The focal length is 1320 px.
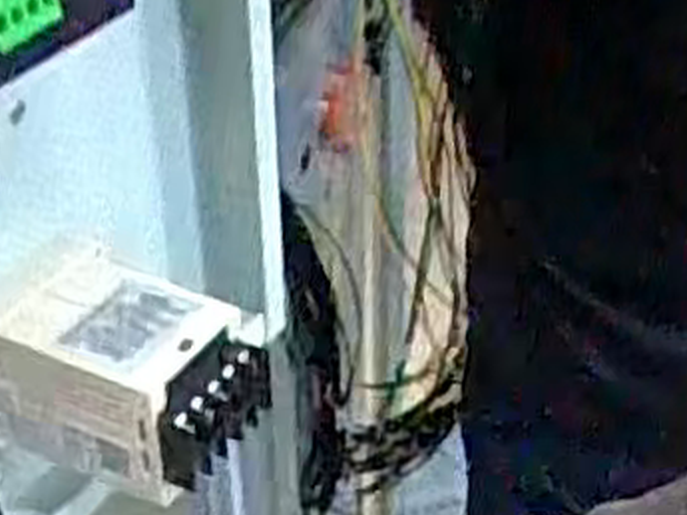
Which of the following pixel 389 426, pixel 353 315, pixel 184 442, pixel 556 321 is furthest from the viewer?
pixel 389 426

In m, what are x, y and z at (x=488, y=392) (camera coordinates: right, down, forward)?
(0.111, 0.103, 0.999)

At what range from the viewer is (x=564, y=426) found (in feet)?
3.29

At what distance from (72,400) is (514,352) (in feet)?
2.11

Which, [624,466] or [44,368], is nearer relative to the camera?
[44,368]

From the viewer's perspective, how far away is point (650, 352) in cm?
96.7

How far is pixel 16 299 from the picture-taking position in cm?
39.1

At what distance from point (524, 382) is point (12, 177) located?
0.65 meters

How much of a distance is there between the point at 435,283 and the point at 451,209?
0.335 feet

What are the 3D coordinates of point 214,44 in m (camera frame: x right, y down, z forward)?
(-0.046, -0.076, 0.480)

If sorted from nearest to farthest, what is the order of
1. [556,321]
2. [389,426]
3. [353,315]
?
[556,321], [353,315], [389,426]

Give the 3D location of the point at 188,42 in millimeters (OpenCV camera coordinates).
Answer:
(-54, -75, 472)

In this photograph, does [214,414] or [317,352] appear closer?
[214,414]

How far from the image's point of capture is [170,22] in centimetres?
45.9

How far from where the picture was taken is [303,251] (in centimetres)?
118.1

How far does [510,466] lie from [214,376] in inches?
26.57

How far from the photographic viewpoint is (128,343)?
0.38m

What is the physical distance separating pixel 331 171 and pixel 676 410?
1.493ft

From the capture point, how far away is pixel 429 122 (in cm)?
134.8

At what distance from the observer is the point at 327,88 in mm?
1200

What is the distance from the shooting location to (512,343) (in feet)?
3.26

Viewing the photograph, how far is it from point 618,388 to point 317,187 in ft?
1.41

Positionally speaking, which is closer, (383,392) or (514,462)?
(514,462)
